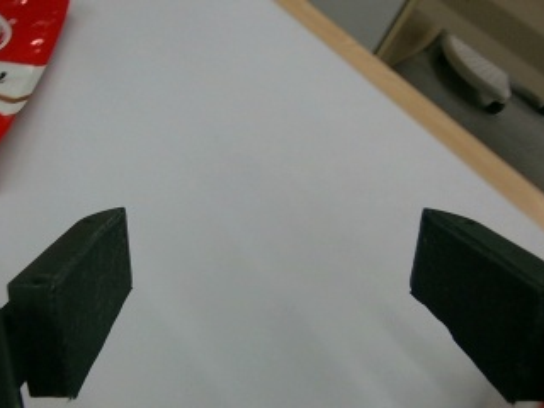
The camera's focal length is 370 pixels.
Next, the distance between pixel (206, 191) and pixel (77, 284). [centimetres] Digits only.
20.8
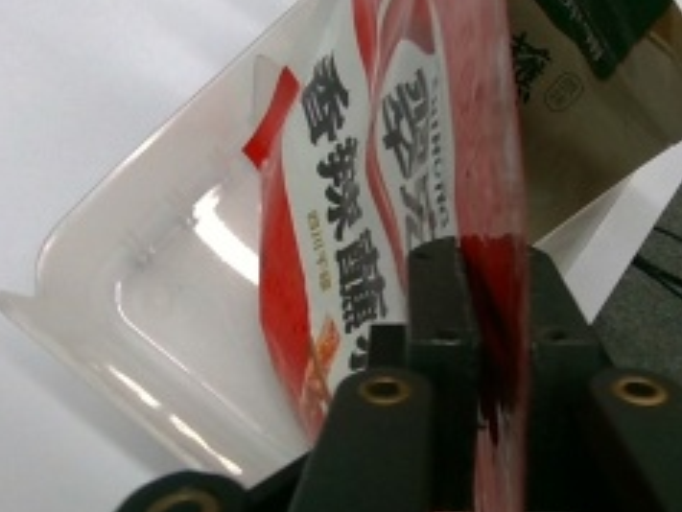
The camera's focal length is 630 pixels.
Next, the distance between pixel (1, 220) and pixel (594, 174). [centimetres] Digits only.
23.7
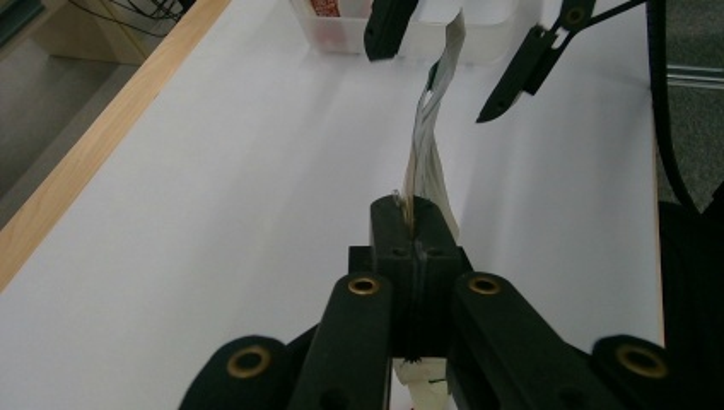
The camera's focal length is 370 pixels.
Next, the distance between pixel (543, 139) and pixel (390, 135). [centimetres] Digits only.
13.1
